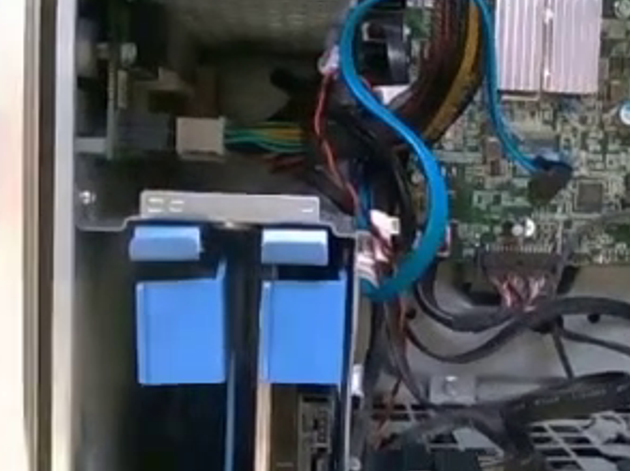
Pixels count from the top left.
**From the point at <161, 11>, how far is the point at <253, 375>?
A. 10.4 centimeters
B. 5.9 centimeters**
A.

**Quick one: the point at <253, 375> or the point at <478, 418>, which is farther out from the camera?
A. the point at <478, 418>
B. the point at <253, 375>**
A.

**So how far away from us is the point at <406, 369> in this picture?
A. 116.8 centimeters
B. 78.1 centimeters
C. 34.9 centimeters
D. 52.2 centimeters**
C.

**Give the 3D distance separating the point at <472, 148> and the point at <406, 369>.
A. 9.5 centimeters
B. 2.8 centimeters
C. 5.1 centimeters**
A.

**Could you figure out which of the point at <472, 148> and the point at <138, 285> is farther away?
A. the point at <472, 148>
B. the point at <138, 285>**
A.

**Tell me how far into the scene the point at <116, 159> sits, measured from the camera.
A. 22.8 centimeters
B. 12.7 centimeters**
A.

